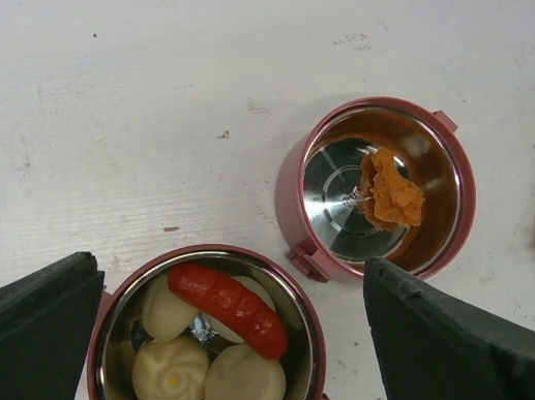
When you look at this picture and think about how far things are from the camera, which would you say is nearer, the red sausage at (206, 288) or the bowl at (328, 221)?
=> red sausage
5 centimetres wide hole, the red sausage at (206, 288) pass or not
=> Yep.
